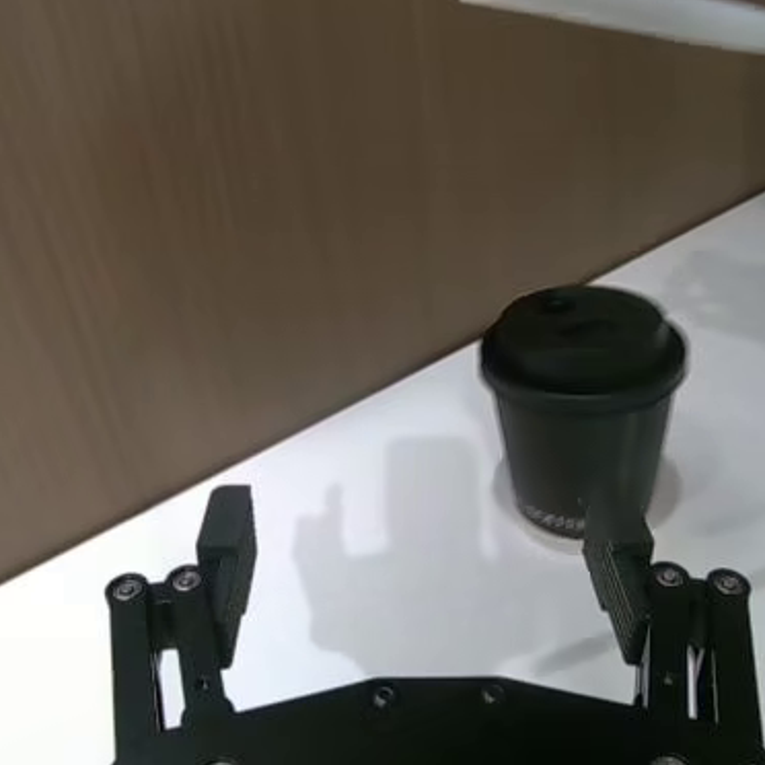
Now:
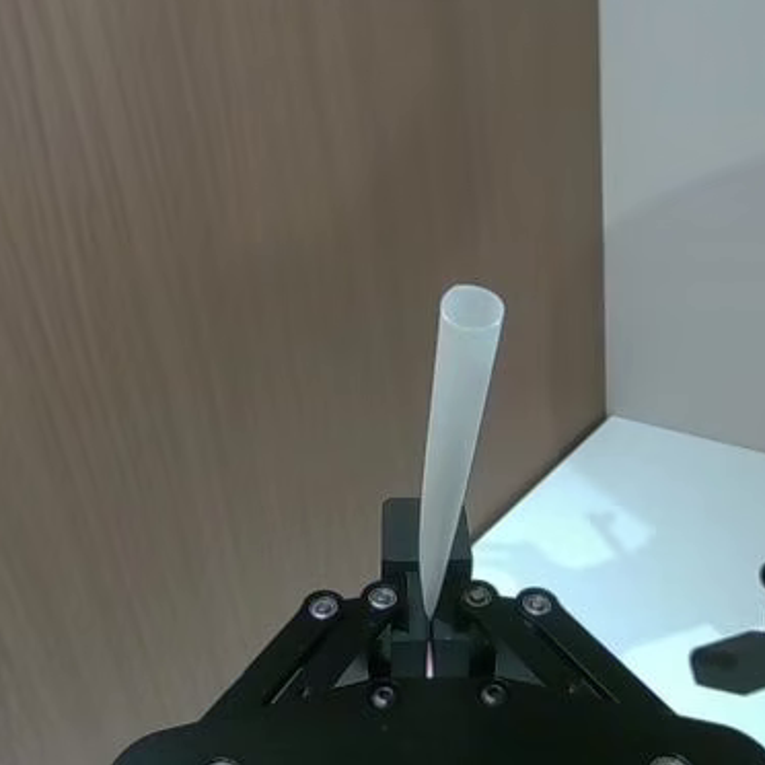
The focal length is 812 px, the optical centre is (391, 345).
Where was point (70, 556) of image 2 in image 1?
[322, 102]
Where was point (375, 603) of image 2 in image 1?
on the gripper
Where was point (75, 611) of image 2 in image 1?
[320, 156]
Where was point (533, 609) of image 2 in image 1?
on the gripper
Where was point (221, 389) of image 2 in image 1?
out of view
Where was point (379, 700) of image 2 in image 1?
on the gripper
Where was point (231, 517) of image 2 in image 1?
[448, 123]
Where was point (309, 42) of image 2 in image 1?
out of view
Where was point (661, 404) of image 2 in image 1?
out of view
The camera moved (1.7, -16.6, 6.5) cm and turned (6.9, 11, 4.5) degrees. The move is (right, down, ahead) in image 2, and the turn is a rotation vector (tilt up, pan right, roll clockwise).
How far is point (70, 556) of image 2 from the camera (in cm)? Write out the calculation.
Match in image 1: (322, 102)
Lens distortion: small
Without the rotation = (322, 102) rotated by (-6.9, -11, -4.5) degrees = (149, 211)
Shift in y = 211 − 556 = -345 px
Pixels from centre = 211 − 345 = -134 px
Depth = (focal length × move down − pixels from centre × move ahead) / shift = (812 × (-16.6) − (-134) × 6.5) / (-345) = (-13479.2 − (-871)) / (-345) = -12608.2 / (-345) = 36.5 cm
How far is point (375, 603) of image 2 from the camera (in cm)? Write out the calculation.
Match in image 1: it moves with the camera, so can't triangulate
Estimated depth ≈ 14.9 cm
